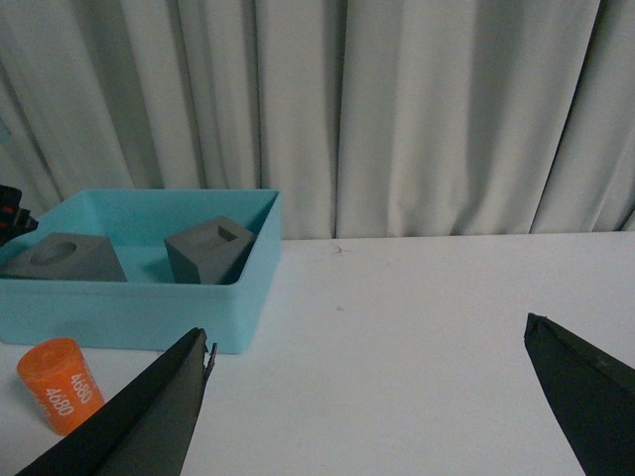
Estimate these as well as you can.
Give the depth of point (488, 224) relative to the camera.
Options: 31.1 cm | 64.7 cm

64.7 cm

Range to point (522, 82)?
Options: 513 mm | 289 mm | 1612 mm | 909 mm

513 mm

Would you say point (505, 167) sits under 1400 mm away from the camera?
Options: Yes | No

Yes

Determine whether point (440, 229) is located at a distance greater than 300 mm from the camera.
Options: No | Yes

Yes

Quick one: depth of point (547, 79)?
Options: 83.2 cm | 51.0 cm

51.0 cm

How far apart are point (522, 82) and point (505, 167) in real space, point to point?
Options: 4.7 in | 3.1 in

4.7 in

